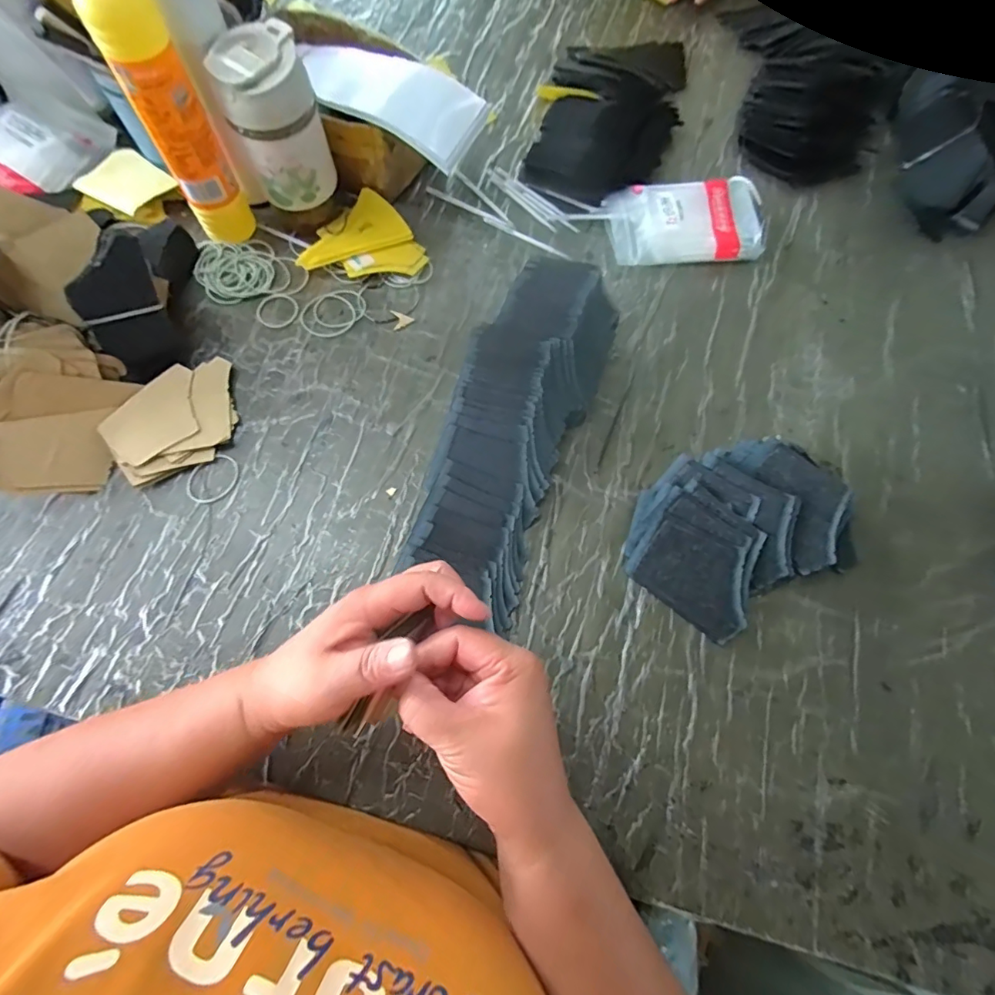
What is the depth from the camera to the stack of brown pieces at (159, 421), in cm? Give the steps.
Edge pixels: (98, 432), (231, 382)
Actual size across the line of sight ≈ 13.2 cm
Apparent size = √((231 − 98)² + (432 − 382)²) = 142 px
Focal length ≈ 490 px
Distance = focal length × actual size ÷ apparent size = 490 × 13.2 ÷ 142 = 45.5 cm
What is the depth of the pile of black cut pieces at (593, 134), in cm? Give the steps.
Edge pixels: (522, 181), (682, 45)
Actual size across the line of sight ≈ 26.3 cm
Apparent size = √((682 − 522)² + (181 − 45)²) = 210 px
Distance = focal length × actual size ÷ apparent size = 490 × 26.3 ÷ 210 = 61.4 cm
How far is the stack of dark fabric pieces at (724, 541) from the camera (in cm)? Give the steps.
Edge pixels: (641, 587), (832, 470)
Actual size across the line of sight ≈ 19.5 cm
Apparent size = √((832 − 641)² + (587 − 470)²) = 224 px
Distance = focal length × actual size ÷ apparent size = 490 × 19.5 ÷ 224 = 42.7 cm
